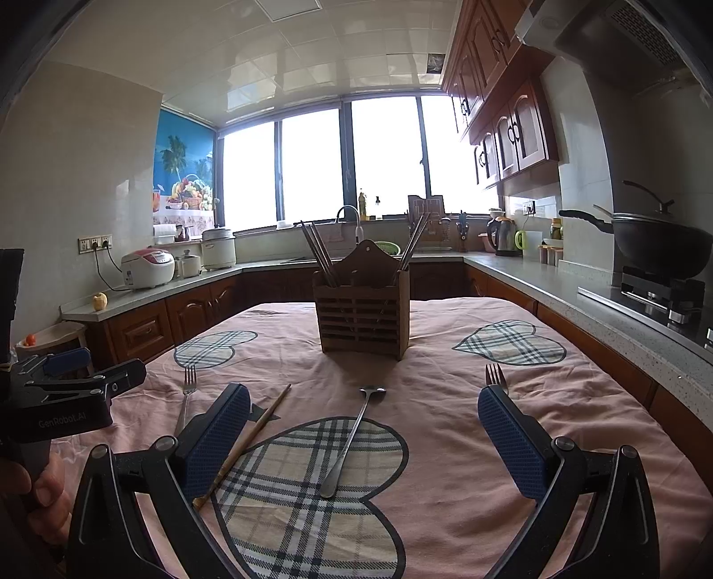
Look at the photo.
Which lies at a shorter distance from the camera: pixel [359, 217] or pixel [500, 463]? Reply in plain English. Comparing how far pixel [359, 217] and pixel [500, 463] are from the camera, the nearer is pixel [500, 463].
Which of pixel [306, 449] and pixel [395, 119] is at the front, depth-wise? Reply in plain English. Of pixel [306, 449] and pixel [395, 119], nearest the camera position is pixel [306, 449].
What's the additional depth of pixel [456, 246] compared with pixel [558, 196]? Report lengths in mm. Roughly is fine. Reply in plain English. With pixel [558, 196] set to zero depth, pixel [456, 246] sits at 804 mm.
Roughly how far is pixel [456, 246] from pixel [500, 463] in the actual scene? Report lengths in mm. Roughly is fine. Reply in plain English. The segment joining pixel [456, 246] and pixel [500, 463] has a length of 1929 mm.
